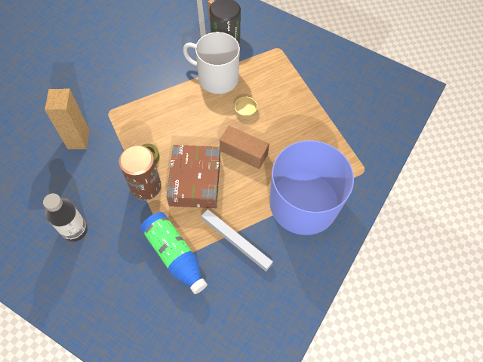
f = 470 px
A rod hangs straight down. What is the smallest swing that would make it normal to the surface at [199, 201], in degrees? 88
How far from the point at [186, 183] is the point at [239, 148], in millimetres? 139
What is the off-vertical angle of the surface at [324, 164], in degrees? 2
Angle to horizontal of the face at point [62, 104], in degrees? 1
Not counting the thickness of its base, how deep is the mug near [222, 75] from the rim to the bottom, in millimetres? 97
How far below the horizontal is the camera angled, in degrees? 63
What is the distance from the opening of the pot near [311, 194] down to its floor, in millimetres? 119
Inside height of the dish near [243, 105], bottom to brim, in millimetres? 15
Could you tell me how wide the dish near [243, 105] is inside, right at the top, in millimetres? 50
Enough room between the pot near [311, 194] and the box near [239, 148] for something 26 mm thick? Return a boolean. True
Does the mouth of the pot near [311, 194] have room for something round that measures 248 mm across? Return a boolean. False
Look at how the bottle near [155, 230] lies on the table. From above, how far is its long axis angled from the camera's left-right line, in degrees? 53
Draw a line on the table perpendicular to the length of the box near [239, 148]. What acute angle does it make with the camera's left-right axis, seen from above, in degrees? 65
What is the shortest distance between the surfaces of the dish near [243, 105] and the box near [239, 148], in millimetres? 56
